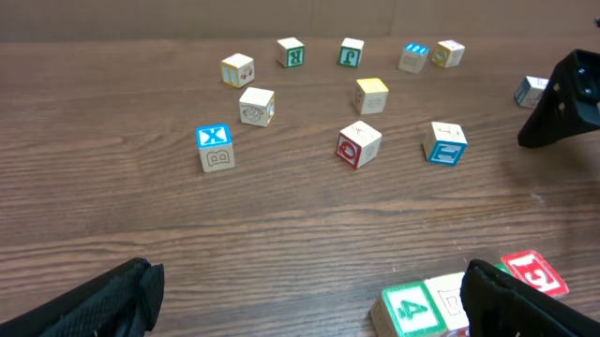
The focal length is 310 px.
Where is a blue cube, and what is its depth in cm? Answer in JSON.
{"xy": [215, 148], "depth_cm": 26.8}
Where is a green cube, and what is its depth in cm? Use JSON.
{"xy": [411, 307], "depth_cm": 17.2}
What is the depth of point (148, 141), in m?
0.31
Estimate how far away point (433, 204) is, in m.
0.27
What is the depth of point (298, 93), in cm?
39.6
